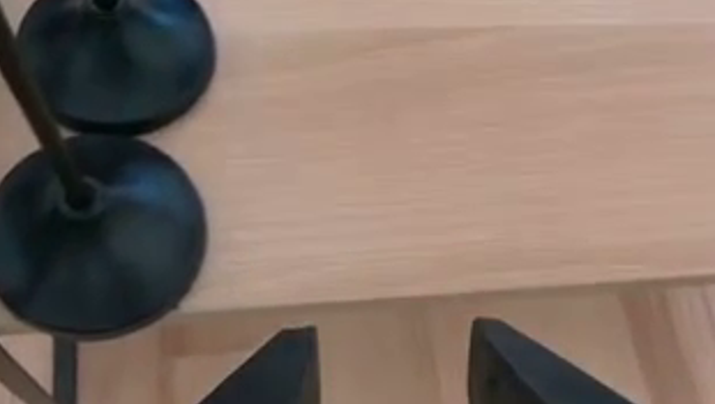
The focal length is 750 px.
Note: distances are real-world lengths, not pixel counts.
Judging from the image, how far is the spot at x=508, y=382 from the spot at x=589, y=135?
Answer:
213 millimeters
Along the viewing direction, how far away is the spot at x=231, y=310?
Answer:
233 millimeters
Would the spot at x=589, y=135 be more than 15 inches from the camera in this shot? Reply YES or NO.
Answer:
NO
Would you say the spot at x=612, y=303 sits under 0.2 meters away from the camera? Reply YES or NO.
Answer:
NO
